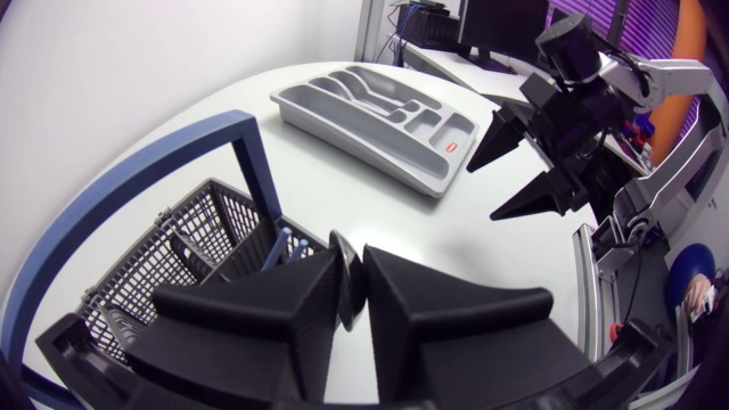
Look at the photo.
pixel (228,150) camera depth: 16.2 inches
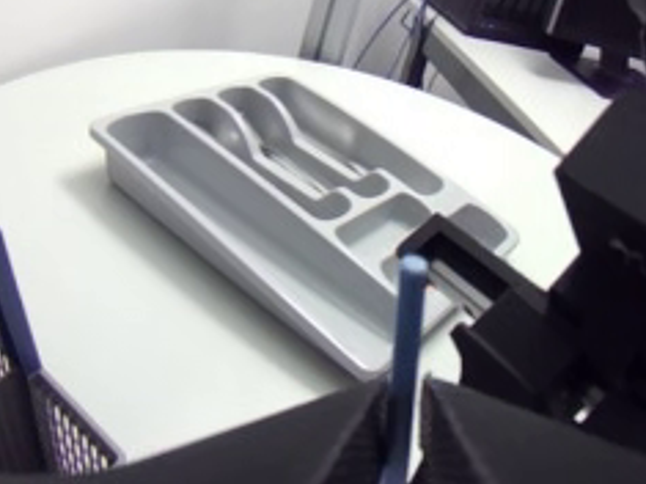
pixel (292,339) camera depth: 19.4 inches
